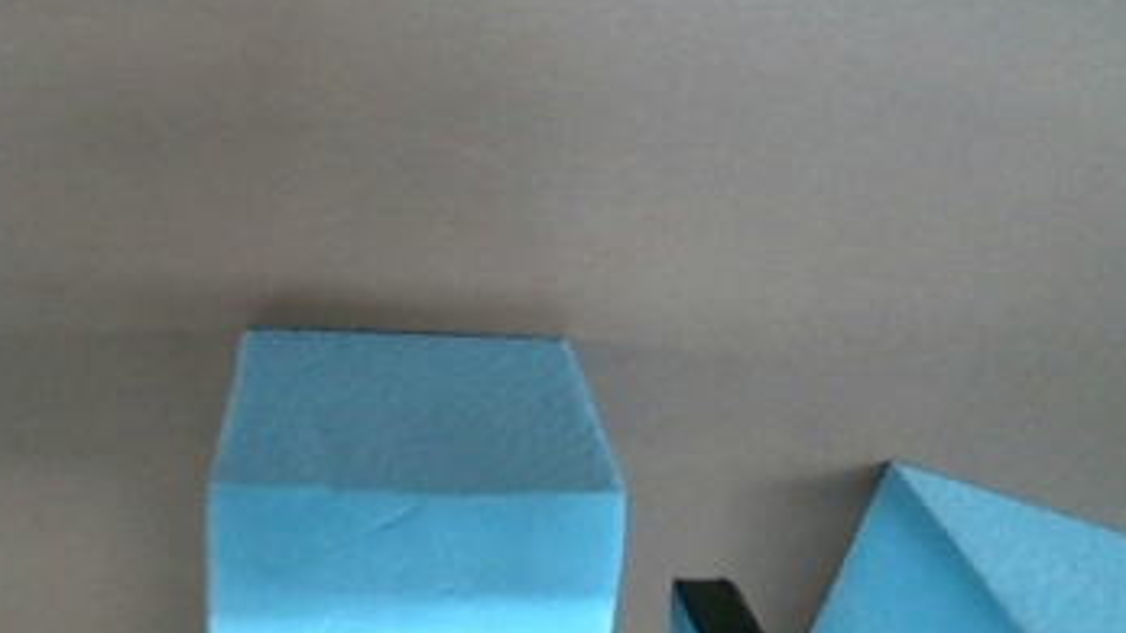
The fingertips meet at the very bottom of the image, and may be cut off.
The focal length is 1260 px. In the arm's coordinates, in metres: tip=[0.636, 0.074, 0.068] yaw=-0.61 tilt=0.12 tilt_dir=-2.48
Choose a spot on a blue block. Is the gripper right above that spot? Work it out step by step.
Blue block: pixel (410, 631)
Spot straight below the gripper: (310, 547)
Gap right in the image ≈ 0.014 m
Gap up in the image ≈ -0.013 m
Image right, in the arm's axes = (cos(yaw), sin(yaw)) = (cos(-0.61), sin(-0.61)) = (0.820, -0.573)
Image up, in the arm's axes = (-sin(yaw), cos(yaw)) = (0.573, 0.820)
Move = gap right × image right + gap up × image up = 0.014 × (0.820, -0.573) + (-0.013) × (0.573, 0.820) = (0.004, -0.019) m
Target = tip + move = (0.636, 0.074) + (0.004, -0.019) = (0.640, 0.055) m
Distance to move = √(0.004² + (-0.019)²) = 0.019 m
Lined up (within 0.02 m)? 0.019 < 0.02, so yes
